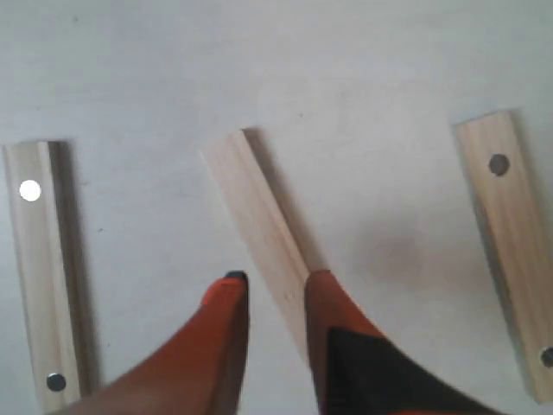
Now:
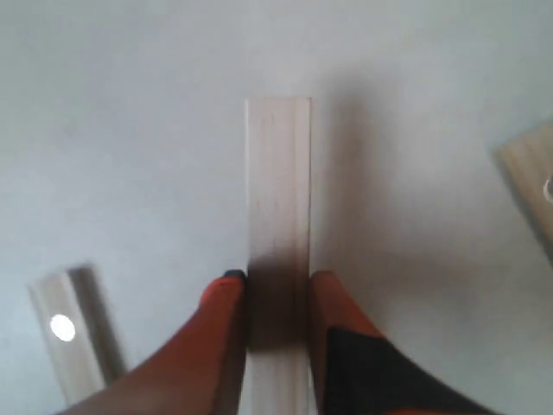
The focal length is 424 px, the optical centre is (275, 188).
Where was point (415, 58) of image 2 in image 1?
[413, 26]
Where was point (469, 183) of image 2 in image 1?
[426, 148]
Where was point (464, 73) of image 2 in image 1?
[449, 51]
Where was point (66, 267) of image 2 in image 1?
[44, 139]
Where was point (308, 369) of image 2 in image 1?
on the gripper
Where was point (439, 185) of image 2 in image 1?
[401, 143]
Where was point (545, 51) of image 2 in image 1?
[519, 51]
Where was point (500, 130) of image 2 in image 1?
[463, 109]
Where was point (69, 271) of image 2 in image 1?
[47, 140]
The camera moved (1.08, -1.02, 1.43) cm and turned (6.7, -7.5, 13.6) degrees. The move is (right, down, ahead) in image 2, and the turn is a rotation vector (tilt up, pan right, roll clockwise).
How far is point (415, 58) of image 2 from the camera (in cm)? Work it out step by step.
Same point in image 1: (413, 26)
Lens distortion: small
With the camera's turn undone = (413, 26) rotated by (-6.7, 7.5, -13.6) degrees = (432, 40)
Disparity in y = 40 - 58 = -18 px
Pixels from centre = 40 - 188 = -148 px
Depth = (focal length · move down - pixels from centre · move ahead) / disparity = (424 · (-1.02) - (-148) · 1.43) / (-18) = (-432.48 - (-211.64)) / (-18) = -220.84 / (-18) = 12.3 cm
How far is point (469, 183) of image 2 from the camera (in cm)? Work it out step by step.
Same point in image 1: (426, 148)
Lens distortion: small
With the camera's turn undone = (426, 148) rotated by (-6.7, 7.5, -13.6) degrees = (481, 154)
Disparity in y = 154 - 183 = -29 px
Pixels from centre = 154 - 188 = -34 px
Depth = (focal length · move down - pixels from centre · move ahead) / disparity = (424 · (-1.02) - (-34) · 1.43) / (-29) = (-432.48 - (-48.62)) / (-29) = -383.86 / (-29) = 13.2 cm
